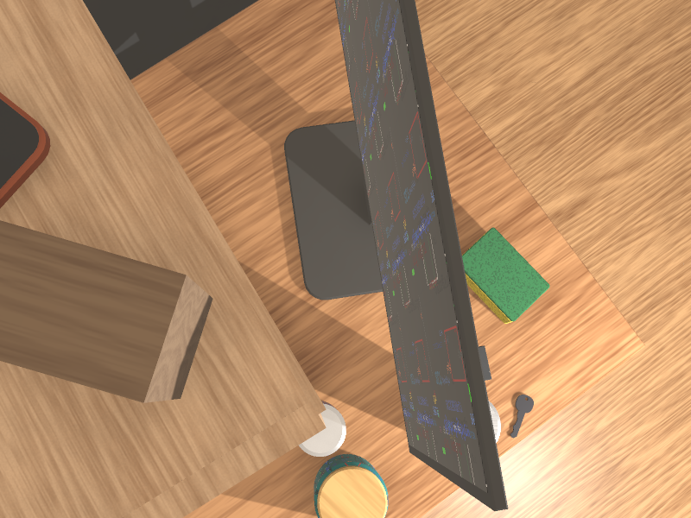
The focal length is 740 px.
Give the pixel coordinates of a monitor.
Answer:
[401,238]

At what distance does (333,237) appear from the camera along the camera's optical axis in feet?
2.99

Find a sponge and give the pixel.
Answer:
(502, 276)

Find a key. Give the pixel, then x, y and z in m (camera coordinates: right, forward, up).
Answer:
(522, 411), at (0.212, 0.893, -0.183)

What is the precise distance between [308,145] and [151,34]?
261 mm

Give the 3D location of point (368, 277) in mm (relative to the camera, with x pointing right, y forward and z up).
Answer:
(28, 905, -23)

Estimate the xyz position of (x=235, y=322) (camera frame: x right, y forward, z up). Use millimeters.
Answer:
(-42, 281, -24)

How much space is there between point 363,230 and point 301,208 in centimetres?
8.1

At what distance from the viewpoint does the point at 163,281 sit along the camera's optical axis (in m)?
0.22

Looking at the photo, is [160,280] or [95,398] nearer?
[160,280]

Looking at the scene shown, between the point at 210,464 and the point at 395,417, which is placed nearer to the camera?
the point at 210,464

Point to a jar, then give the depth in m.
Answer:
[350, 489], 0.761 m

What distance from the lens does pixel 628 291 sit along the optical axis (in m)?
1.63

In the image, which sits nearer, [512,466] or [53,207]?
[53,207]

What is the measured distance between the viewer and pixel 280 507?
0.87 m

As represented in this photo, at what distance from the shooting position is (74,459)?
27.0 centimetres

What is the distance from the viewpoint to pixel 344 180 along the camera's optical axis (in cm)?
92.4

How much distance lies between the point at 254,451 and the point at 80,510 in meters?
0.07

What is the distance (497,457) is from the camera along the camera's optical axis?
421 mm

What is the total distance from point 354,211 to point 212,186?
0.18 meters

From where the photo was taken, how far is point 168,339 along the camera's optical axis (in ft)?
0.73
